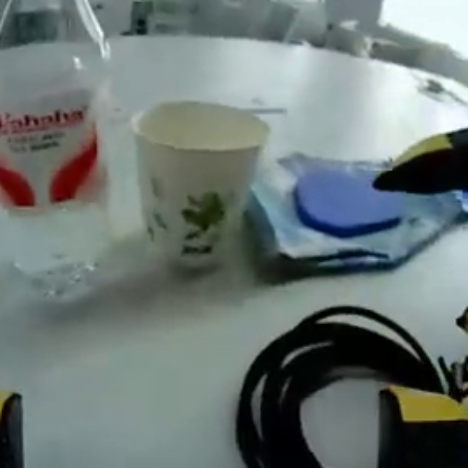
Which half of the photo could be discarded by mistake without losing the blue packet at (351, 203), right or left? left
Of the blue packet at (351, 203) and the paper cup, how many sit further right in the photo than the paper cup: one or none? one
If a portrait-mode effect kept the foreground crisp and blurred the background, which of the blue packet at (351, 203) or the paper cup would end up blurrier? the blue packet
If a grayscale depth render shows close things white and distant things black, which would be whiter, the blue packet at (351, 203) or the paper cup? the paper cup
